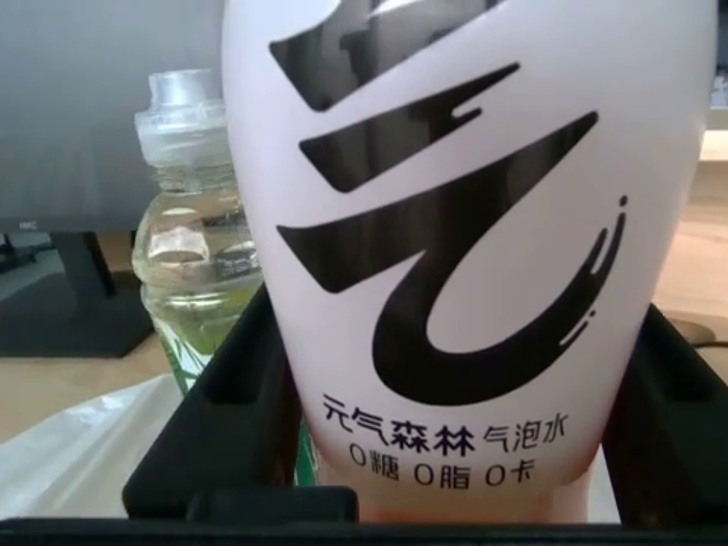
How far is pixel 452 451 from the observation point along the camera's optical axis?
73 millimetres

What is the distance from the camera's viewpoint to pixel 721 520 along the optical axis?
0.198ft

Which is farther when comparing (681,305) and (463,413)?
(681,305)

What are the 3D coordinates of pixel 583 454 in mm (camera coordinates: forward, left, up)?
(82, -37, -31)

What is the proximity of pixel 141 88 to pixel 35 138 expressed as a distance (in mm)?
119

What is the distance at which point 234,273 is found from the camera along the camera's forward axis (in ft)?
0.628

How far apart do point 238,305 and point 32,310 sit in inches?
19.32

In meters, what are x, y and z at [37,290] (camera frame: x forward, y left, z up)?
(0.621, 0.384, -0.021)

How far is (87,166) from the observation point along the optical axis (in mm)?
490

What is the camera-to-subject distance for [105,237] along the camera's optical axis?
64.4cm

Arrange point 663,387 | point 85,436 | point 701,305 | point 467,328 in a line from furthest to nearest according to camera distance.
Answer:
point 701,305, point 85,436, point 663,387, point 467,328

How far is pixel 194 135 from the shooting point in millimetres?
185

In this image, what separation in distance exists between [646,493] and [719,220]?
0.404 metres

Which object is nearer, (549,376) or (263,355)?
(549,376)

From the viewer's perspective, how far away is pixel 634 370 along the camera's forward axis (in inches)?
3.25

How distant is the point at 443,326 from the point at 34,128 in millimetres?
553

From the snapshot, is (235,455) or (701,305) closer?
(235,455)

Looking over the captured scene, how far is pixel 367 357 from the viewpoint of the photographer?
0.222 ft

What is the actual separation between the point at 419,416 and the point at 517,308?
2.2 cm

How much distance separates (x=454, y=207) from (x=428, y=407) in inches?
1.19

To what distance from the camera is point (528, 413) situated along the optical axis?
0.228 feet

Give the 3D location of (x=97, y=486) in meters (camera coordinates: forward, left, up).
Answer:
(0.243, 0.124, -0.100)

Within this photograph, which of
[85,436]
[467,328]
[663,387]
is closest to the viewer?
[467,328]
